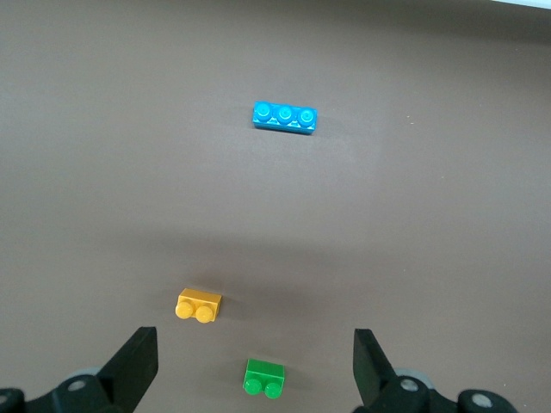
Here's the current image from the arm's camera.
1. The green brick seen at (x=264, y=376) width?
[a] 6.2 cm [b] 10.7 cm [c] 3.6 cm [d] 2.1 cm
[a] 6.2 cm
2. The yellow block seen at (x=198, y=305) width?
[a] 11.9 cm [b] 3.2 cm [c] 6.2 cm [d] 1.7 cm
[c] 6.2 cm
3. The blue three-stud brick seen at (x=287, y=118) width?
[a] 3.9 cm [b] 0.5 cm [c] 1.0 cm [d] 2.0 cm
[a] 3.9 cm
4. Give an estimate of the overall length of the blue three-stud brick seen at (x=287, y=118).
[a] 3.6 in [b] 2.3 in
[a] 3.6 in
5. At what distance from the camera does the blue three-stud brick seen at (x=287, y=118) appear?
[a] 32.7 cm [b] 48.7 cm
[b] 48.7 cm
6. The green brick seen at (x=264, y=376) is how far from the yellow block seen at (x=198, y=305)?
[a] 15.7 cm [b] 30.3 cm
[a] 15.7 cm
